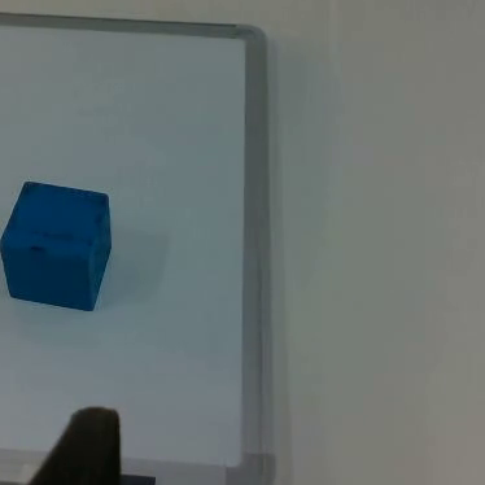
The blue cube is at a depth of 17 inches.
